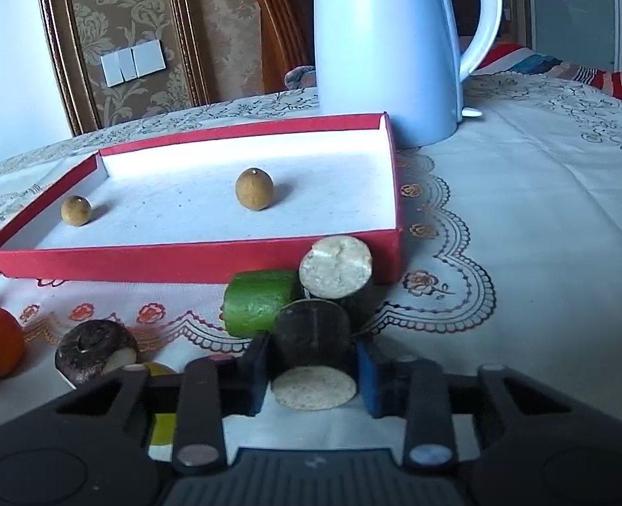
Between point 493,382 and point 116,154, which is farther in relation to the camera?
point 116,154

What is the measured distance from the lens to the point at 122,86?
0.94 metres

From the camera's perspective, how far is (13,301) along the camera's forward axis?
9.62 inches

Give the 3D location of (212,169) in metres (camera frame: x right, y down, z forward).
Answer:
(-0.096, -0.081, 0.372)

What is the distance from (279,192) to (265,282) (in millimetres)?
144

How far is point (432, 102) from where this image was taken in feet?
1.18

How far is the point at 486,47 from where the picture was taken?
34.2cm

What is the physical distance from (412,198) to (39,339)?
0.911 feet

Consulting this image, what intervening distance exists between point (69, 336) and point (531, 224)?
286 mm

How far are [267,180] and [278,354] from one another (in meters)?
0.18

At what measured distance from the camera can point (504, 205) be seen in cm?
26.0

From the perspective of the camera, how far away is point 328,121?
1.158ft

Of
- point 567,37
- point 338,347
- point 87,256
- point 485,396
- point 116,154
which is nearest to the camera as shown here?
point 485,396

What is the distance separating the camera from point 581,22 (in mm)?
2332

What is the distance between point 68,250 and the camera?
8.98 inches

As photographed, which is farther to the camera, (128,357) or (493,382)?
(128,357)

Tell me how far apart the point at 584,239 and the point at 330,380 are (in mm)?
201

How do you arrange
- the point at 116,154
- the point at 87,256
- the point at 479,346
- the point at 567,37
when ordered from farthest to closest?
the point at 567,37 > the point at 116,154 > the point at 87,256 > the point at 479,346

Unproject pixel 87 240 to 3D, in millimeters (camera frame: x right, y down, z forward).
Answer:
(-191, -10, 301)

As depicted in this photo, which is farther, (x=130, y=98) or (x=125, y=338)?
(x=130, y=98)

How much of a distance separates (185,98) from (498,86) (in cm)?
88.1

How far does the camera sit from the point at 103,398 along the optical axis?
76 mm

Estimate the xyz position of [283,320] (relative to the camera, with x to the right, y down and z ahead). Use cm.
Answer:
(-0.9, 2.3, 13.5)
